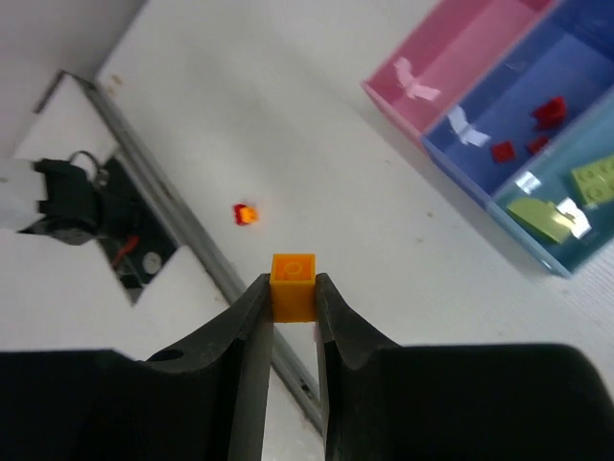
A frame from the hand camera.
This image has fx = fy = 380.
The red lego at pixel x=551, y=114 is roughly 3 cm across.
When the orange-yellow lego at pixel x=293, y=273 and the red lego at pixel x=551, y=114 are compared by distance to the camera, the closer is the orange-yellow lego.
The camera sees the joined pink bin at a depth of 36 cm.
